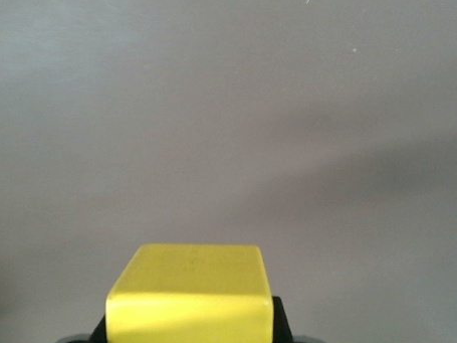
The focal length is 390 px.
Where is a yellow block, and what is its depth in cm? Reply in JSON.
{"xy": [189, 308], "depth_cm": 12.5}
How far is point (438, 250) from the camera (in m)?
0.46
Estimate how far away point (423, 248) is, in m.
0.46
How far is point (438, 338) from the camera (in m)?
0.49
